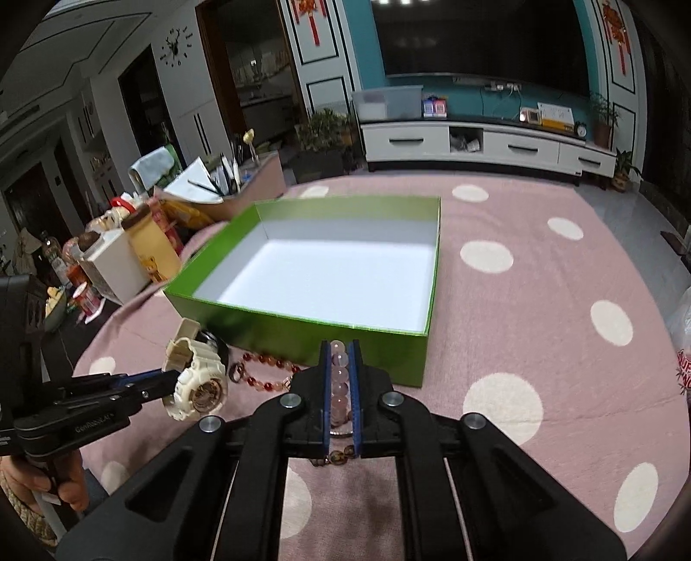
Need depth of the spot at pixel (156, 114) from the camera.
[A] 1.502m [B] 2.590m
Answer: B
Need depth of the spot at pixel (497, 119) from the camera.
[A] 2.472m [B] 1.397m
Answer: B
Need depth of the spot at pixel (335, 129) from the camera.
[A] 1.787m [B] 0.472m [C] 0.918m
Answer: A
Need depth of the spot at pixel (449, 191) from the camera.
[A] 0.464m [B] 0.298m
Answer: A
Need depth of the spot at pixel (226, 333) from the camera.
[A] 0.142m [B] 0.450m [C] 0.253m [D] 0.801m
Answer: C
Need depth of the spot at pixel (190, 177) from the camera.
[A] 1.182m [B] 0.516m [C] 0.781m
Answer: B
